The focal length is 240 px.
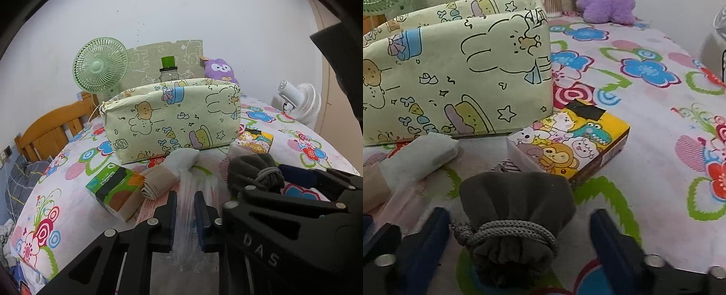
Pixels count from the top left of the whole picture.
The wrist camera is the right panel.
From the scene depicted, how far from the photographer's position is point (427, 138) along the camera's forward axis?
16.9cm

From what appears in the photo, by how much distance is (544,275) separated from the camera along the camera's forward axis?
112 millimetres

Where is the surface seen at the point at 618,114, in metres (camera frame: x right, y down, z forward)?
(0.068, -0.030, 0.210)

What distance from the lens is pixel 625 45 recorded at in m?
0.353

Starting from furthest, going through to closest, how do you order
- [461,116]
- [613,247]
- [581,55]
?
[581,55] → [461,116] → [613,247]

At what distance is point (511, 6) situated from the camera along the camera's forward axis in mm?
247

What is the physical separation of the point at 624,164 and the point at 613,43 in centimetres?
27.1

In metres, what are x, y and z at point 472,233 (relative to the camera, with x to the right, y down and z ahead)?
(-0.031, 0.038, 0.099)

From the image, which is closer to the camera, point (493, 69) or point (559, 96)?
point (493, 69)

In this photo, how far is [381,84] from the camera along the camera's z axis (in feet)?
0.488

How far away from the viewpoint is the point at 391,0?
35.1 cm

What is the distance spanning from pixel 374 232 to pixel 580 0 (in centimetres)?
55.0

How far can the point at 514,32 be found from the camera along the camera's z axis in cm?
13.6

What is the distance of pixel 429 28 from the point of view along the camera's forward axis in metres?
0.129

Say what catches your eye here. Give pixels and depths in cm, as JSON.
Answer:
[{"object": "dark grey drawstring pouch", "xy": [514, 214], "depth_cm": 10.1}, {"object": "cartoon-printed box", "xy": [572, 140], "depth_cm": 15.0}]

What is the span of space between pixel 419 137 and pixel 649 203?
17.3 centimetres

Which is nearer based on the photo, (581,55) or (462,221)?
(462,221)

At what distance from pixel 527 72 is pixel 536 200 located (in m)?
0.089
